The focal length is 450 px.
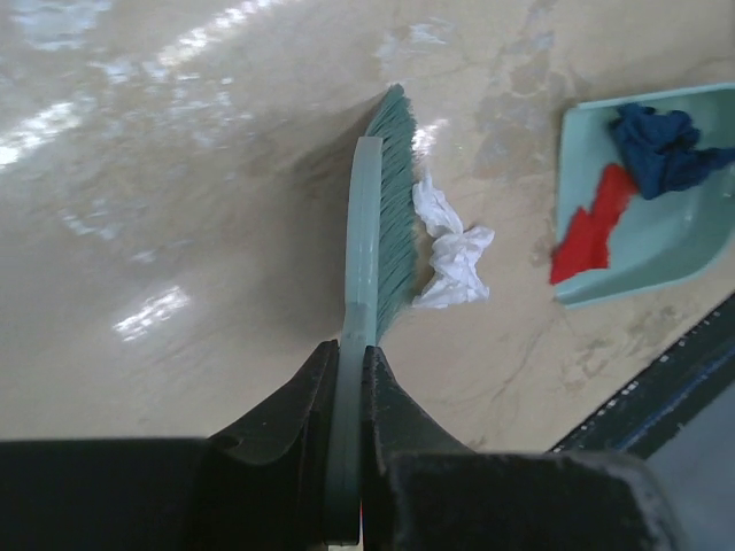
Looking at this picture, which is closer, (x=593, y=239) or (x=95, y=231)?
(x=95, y=231)

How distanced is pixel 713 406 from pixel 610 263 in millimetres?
278

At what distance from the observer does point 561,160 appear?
11.27 inches

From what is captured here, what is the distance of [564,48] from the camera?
0.850 ft

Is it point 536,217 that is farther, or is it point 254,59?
point 536,217

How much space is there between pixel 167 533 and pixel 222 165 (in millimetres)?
195

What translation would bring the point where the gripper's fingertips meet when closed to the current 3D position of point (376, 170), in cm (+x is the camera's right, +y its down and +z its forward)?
(0.9, -6.7, 2.7)

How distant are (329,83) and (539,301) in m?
0.210

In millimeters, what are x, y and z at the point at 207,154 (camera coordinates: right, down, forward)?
(-76, -56, 202)

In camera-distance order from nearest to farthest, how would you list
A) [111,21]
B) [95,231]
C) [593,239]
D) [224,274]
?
[111,21]
[95,231]
[224,274]
[593,239]

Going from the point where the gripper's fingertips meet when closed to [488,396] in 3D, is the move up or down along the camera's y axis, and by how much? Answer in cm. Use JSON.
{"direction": "down", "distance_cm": 6.4}

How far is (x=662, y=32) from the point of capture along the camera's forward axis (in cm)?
28.4

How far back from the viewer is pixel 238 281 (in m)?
0.227

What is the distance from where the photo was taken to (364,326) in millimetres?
133

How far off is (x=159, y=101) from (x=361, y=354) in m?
0.144

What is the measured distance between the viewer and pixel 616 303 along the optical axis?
0.361m

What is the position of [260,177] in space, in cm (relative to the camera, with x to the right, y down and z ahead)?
(-5.5, -4.9, 21.4)

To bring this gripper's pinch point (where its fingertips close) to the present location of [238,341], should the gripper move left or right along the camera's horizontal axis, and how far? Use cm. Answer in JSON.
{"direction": "left", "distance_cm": 6.5}

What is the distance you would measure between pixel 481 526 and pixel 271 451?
41mm

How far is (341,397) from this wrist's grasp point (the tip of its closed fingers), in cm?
3.6

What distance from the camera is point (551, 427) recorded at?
383mm

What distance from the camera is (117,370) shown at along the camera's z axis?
0.218 m

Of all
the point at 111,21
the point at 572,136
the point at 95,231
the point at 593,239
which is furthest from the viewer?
the point at 593,239

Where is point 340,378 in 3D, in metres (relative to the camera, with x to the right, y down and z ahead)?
(-0.009, 0.026, 0.117)

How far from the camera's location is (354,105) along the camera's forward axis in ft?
0.724

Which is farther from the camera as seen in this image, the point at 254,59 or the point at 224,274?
the point at 224,274

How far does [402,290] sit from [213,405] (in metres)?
0.122
